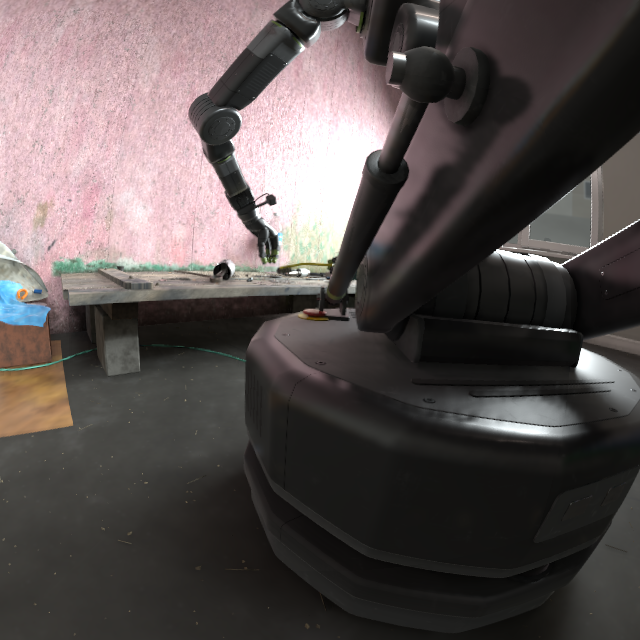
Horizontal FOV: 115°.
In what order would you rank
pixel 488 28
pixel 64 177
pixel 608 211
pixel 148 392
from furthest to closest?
pixel 608 211 → pixel 64 177 → pixel 148 392 → pixel 488 28

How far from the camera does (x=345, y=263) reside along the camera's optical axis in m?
0.284

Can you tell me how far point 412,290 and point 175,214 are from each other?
54.47 inches

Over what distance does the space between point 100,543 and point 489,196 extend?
1.538 feet

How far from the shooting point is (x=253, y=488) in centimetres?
30.0

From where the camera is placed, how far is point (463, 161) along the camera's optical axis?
0.105 m

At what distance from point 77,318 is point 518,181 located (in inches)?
56.35

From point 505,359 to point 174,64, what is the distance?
1692 mm

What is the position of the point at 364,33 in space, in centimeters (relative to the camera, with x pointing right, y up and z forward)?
(7.7, 49.6, 39.4)

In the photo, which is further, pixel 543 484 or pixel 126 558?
pixel 126 558

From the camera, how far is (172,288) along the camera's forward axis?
2.363ft

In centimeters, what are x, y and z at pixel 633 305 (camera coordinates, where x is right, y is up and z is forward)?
(30.5, 1.4, 20.4)

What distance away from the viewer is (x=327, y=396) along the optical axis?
0.200 meters

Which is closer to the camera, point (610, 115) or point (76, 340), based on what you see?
point (610, 115)

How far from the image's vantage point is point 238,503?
38.3 centimetres

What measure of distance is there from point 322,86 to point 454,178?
2174mm

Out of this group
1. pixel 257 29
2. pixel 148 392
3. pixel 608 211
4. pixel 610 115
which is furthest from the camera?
pixel 608 211

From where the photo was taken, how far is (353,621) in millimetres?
215

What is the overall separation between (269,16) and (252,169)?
1.057m

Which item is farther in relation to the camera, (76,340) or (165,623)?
(76,340)

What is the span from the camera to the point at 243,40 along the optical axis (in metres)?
1.241

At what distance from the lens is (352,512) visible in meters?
0.183

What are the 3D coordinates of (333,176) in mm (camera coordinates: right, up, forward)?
(89, 942, 1958)
